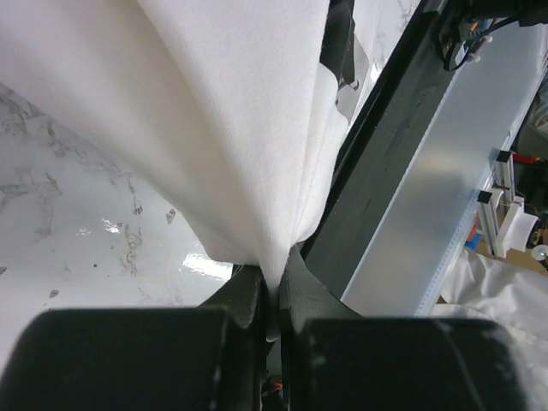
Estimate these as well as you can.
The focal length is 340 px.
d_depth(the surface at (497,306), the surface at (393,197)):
54.6 cm
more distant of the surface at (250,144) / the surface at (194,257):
The surface at (194,257)
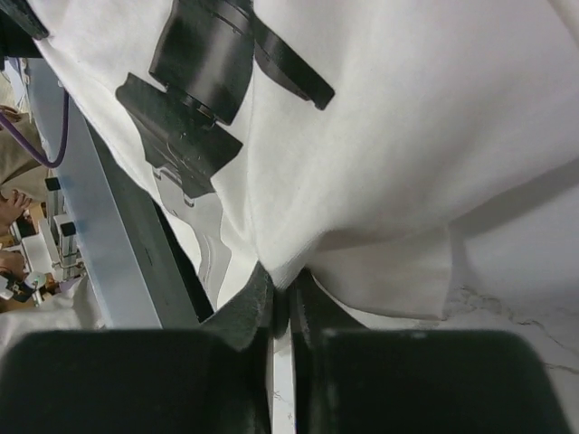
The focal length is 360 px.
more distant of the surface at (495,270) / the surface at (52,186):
The surface at (52,186)
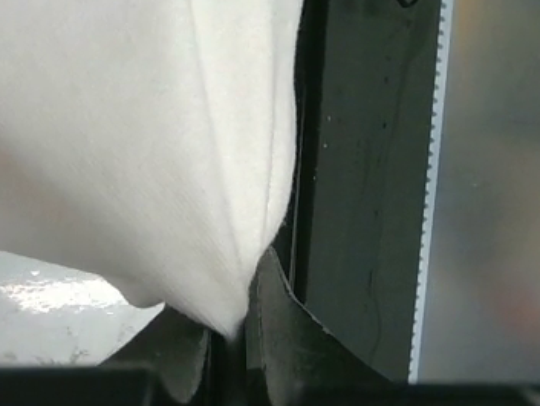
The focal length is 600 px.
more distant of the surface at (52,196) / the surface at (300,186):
The surface at (300,186)
